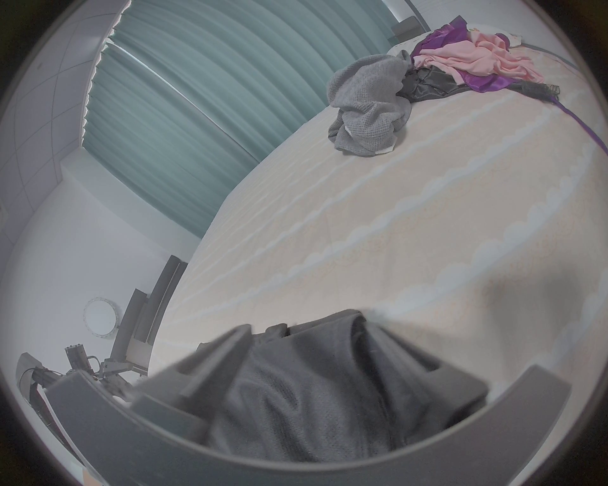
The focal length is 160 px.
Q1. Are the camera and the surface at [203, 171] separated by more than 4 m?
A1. No.

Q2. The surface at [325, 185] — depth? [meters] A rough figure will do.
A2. 0.25 m.

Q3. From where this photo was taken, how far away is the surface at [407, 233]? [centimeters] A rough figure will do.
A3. 12 cm.

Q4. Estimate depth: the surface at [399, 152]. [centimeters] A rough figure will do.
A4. 18 cm.

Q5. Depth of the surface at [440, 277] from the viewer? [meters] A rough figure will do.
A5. 0.09 m.

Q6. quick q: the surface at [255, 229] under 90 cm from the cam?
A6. Yes.

